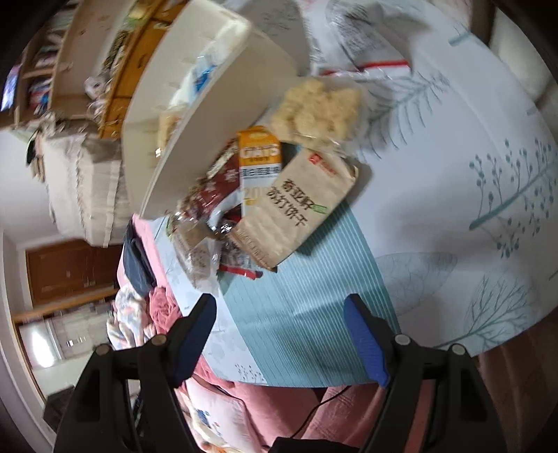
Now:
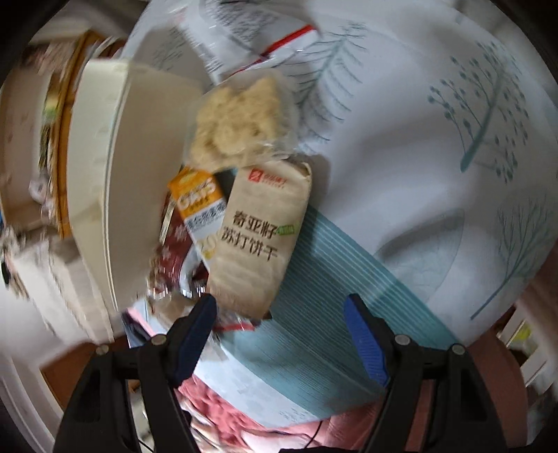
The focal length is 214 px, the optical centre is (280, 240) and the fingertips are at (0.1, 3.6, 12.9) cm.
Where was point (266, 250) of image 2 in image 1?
[298, 217]
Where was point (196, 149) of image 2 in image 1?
[277, 118]
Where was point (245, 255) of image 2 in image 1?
[280, 214]
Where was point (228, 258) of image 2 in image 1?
[265, 211]
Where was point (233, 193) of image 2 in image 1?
[291, 164]
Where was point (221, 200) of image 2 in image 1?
[278, 164]
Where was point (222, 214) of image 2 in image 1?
[274, 176]
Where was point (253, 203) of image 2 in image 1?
[304, 178]
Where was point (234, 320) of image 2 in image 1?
[240, 265]
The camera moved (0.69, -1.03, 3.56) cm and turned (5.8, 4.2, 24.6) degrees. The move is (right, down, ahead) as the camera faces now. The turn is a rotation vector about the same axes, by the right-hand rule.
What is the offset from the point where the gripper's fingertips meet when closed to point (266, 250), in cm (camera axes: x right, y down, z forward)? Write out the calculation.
In image 1: (298, 217)
Lens distortion: small
With the camera's turn undone = (298, 217) rotated by (-5.8, -4.2, -24.6) degrees = (276, 236)
Shift in y = 236 - 250 = -14 px
Pixels from centre = 236 - 240 = -4 px
Depth = (focal length · move down - pixels from centre · move ahead) / shift = (214 · (-1.03) - (-4) · 3.56) / (-14) = (-220.42 - (-14.24)) / (-14) = -206.18 / (-14) = 14.7 cm
Right of the camera = (x - centre x) · depth / focal length = (266 - 280) · 14.7 / 214 = -1.0 cm
Down from the camera = (y - centre y) · depth / focal length = (250 - 240) · 14.7 / 214 = 0.7 cm
Offset = (right, down, depth) - fingertips = (-1.0, 0.7, 14.7) - (0.1, 3.6, 12.9) = (-1.1, -2.9, 1.8) cm
Would closing now pinch that exact spot? no
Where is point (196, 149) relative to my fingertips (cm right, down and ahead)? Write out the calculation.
In image 1: (277, 118)
Lens distortion: too large to triangulate
Estimated depth ≈ 13.9 cm
Right of the camera ≈ -6.2 cm
Down from the camera ≈ -6.7 cm
Offset = (right, down, depth) - fingertips = (-6.2, -6.7, 13.9) - (0.1, 3.6, 12.9) = (-6.3, -10.3, 1.0) cm
Would closing now pinch that exact spot? no
